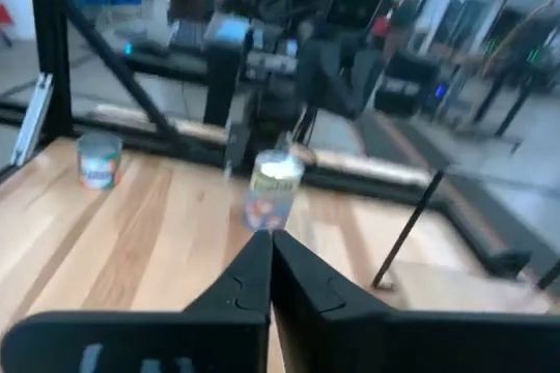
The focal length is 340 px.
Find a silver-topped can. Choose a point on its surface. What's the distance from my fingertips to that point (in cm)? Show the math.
Where the fingertips would meet: at (270, 245), depth ≈ 10.9 cm
Silver-topped can: at (278, 171), depth ≈ 43.2 cm
Ahead = object depth - fingertip depth = 43.2 - 10.9 = 32.3 cm
Right of the fingertips ≈ 4.2 cm
Down from the fingertips ≈ -4.0 cm
Total distance = sqrt(ahead^2 + right^2 + down^2) = sqrt(32.3^2 + 4.2^2 + (-4.0)^2) = 32.8 cm
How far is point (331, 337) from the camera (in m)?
0.056
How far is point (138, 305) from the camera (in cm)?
34.0
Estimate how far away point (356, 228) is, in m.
0.531
